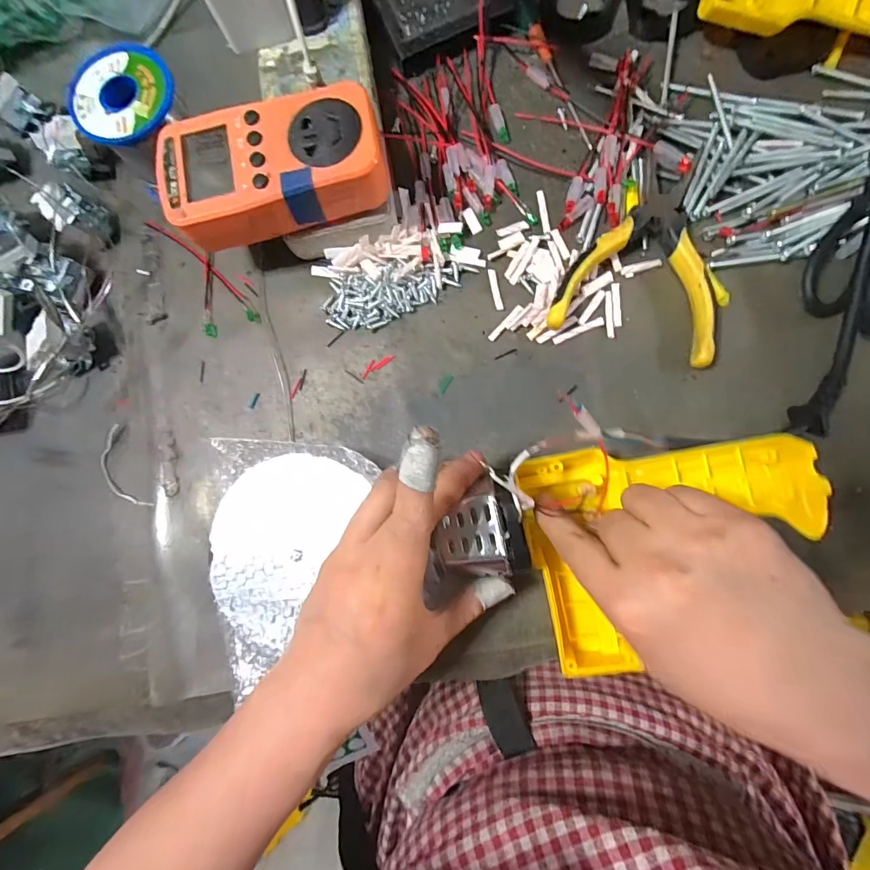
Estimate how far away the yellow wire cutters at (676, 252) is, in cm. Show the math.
Edges: (549, 307), (717, 355)
Physical size ≈ 10.9 cm
Size in the image = √((717 - 549)² + (355 - 307)²) = 175 px
Focal length ≈ 420 px
Depth = focal length · physical size / size in the image = 420 · 10.9 / 175 = 26.2 cm
